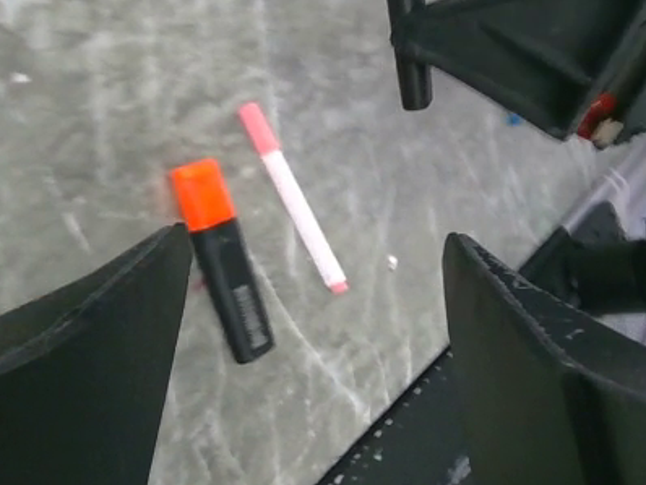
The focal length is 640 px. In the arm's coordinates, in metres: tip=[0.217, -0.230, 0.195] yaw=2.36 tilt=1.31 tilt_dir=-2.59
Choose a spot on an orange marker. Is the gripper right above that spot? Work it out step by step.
Orange marker: pixel (198, 182)
Where the gripper would land: (61, 309)
Offset right in the image ≈ 0.053 m
Offset up in the image ≈ 0.066 m
Image right, in the arm's axes = (cos(yaw), sin(yaw)) = (cos(2.36), sin(2.36)) = (-0.710, 0.704)
Image up, in the arm's axes = (-sin(yaw), cos(yaw)) = (-0.704, -0.710)
Move = offset right × image right + offset up × image up = 0.053 × (-0.710, 0.704) + 0.066 × (-0.704, -0.710) = (-0.084, -0.010) m
Goal = tip + move = (0.217, -0.230) + (-0.084, -0.010) = (0.133, -0.240) m
Distance to move = √((-0.084)² + (-0.010)²) = 0.085 m
Lined up (within 0.02 m)? 0.085 ≥ 0.02, so no
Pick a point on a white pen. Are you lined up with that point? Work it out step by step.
White pen: pixel (258, 132)
Where the gripper would land: (61, 309)
Offset right in the image ≈ 0.089 m
Offset up in the image ≈ 0.106 m
Image right, in the arm's axes = (cos(yaw), sin(yaw)) = (cos(2.36), sin(2.36)) = (-0.710, 0.704)
Image up, in the arm's axes = (-sin(yaw), cos(yaw)) = (-0.704, -0.710)
Move = offset right × image right + offset up × image up = 0.089 × (-0.710, 0.704) + 0.106 × (-0.704, -0.710) = (-0.138, -0.013) m
Goal = tip + move = (0.217, -0.230) + (-0.138, -0.013) = (0.079, -0.243) m
Distance to move = √((-0.138)² + (-0.013)²) = 0.139 m
Lined up (within 0.02 m)? 0.139 ≥ 0.02, so no
